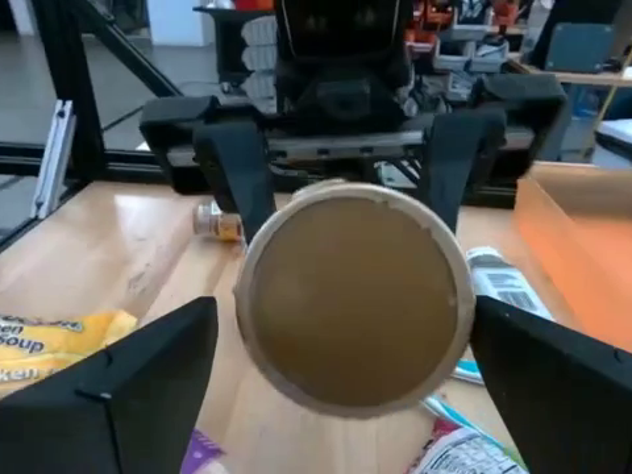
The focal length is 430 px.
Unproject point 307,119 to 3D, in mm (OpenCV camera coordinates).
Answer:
(-4, -53, 191)

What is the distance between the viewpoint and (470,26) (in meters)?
1.814

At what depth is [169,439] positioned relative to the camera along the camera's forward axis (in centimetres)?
7.7

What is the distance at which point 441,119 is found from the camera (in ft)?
0.555

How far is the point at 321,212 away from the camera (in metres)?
0.101

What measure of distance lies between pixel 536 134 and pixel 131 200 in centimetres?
46.6

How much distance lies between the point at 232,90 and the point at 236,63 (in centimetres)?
20.2

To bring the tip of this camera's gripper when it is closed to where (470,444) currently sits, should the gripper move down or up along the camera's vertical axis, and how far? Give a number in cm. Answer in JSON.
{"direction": "down", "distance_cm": 9.0}

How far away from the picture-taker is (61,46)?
0.479 m

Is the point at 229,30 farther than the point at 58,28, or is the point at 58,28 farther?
the point at 229,30

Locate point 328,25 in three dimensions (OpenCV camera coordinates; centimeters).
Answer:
(0.5, -8.5, 17.0)

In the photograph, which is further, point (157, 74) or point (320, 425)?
point (157, 74)

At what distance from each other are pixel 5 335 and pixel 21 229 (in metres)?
0.246

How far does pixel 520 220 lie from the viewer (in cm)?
48.9

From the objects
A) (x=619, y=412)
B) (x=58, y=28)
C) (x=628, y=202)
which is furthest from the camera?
(x=628, y=202)

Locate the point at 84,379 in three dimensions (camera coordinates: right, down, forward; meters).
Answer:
(-0.035, 0.021, 0.062)

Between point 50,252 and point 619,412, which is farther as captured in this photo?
point 50,252

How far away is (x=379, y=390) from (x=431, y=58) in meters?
2.042

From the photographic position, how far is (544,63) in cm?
186.9

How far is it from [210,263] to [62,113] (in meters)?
0.291

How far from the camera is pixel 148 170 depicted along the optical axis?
0.562 meters

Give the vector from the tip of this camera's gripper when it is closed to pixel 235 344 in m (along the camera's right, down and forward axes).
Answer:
(-0.069, 0.064, 0.215)

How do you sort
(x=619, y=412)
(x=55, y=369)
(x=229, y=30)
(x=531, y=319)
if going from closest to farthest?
(x=619, y=412), (x=531, y=319), (x=55, y=369), (x=229, y=30)

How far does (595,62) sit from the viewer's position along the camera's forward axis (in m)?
1.801

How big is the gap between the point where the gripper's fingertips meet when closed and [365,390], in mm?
20

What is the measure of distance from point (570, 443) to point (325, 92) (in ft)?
0.498

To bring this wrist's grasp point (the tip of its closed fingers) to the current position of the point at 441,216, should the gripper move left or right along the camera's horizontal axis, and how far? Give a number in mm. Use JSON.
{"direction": "right", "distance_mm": 41}
